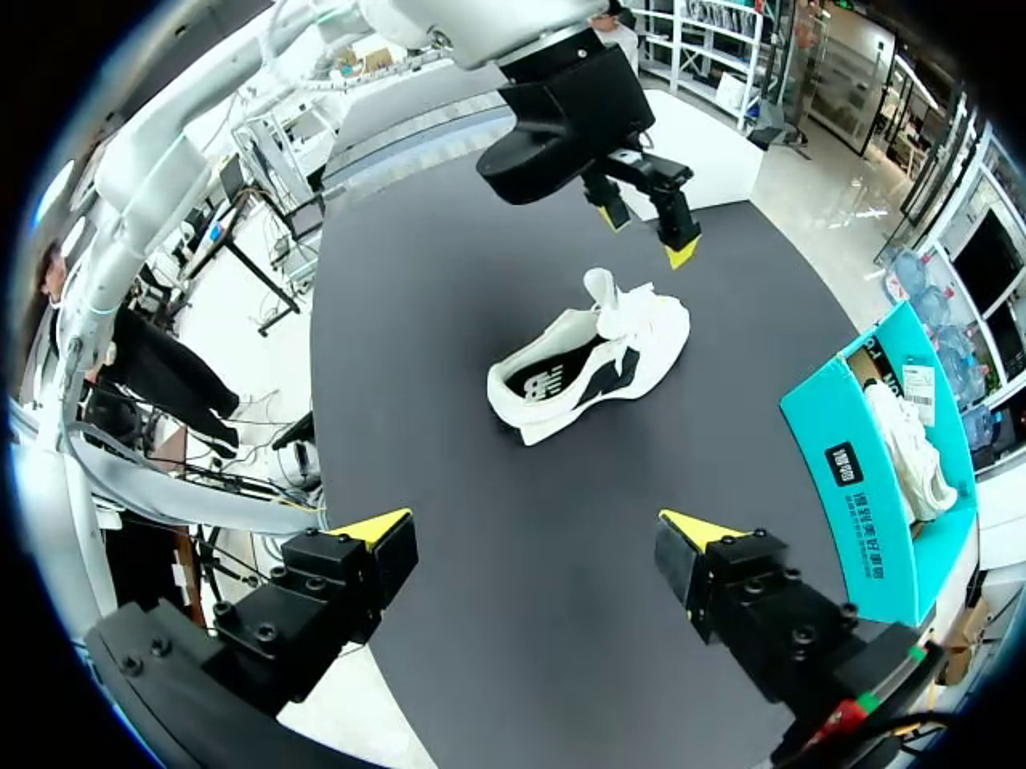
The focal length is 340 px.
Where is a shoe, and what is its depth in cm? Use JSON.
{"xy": [611, 351], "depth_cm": 36.3}
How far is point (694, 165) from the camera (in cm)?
44.5
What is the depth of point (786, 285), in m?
0.47
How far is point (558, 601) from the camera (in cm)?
35.2
